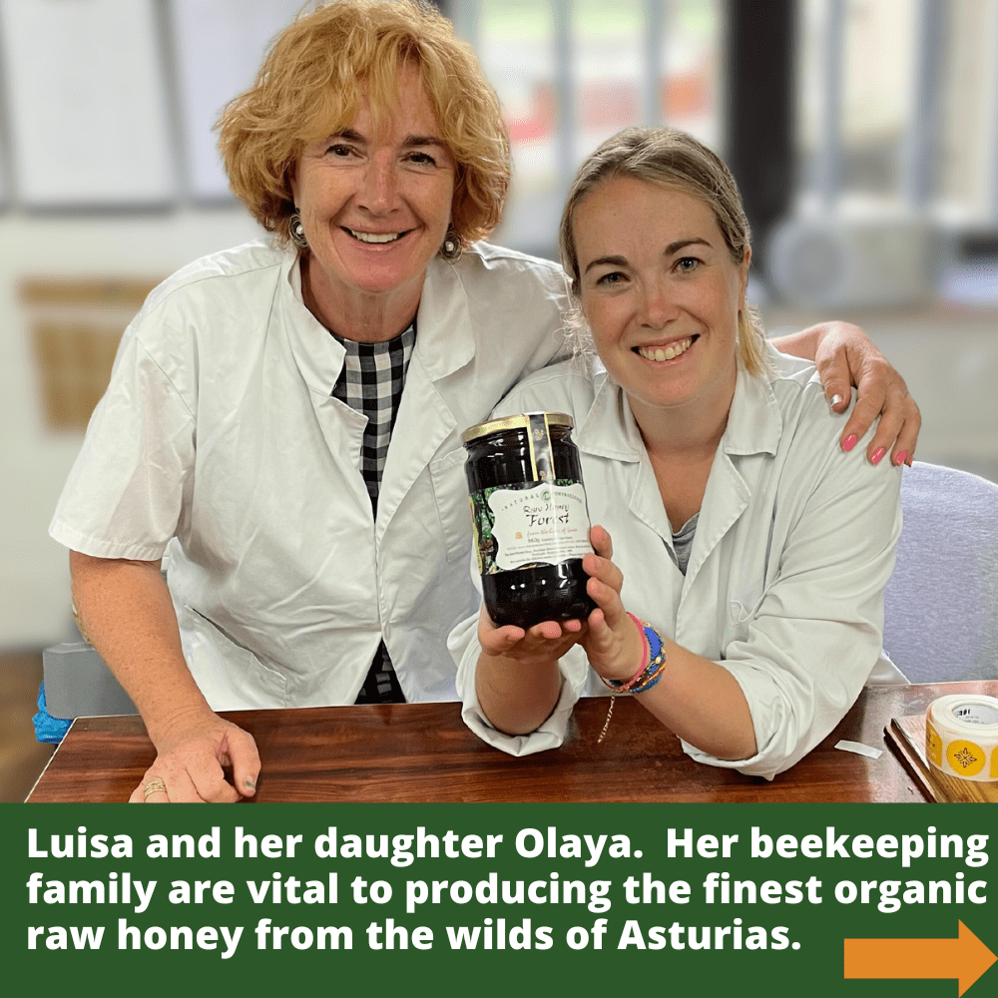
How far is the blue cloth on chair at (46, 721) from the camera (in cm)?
172.6
